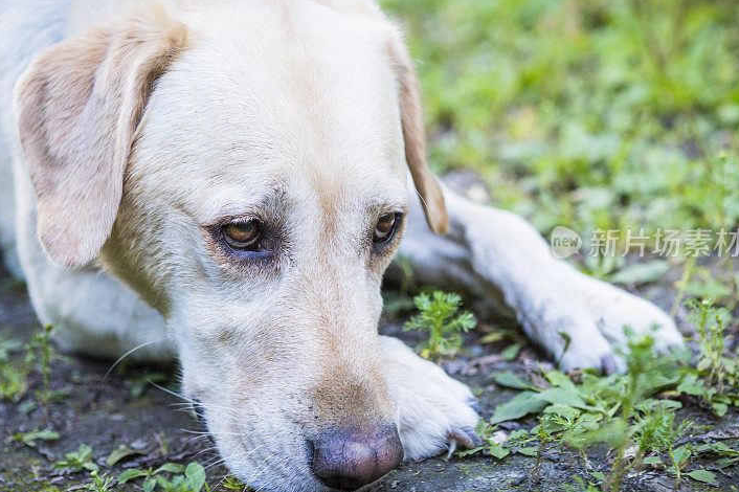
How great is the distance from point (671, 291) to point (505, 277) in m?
0.74

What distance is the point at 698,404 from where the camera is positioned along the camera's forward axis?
2477 mm

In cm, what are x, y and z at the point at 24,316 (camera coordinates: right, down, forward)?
(-161, 33, 358)

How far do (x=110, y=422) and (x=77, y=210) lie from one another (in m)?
0.84

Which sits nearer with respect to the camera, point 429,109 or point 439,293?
point 439,293

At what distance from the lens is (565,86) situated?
16.4 ft

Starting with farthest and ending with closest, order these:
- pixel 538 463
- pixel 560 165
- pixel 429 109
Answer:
pixel 429 109
pixel 560 165
pixel 538 463

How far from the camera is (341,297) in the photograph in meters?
2.25

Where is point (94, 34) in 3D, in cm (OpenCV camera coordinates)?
(-88, -68, 246)

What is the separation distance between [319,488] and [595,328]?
48.1 inches

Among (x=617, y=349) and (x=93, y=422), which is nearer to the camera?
(x=617, y=349)

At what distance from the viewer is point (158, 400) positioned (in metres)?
2.86

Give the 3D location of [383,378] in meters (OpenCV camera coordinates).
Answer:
(0.04, 0.38, 2.18)

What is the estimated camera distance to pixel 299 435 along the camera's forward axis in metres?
2.05

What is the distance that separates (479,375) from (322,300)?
863mm

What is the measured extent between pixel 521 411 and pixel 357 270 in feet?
2.33

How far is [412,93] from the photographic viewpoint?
2.88m

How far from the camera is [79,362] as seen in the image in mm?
3180

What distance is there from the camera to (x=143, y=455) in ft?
8.20

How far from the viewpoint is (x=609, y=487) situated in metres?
2.01

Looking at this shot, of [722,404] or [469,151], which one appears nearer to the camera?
[722,404]

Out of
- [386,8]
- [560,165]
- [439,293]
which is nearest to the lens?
[439,293]

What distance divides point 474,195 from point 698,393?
1.94 meters
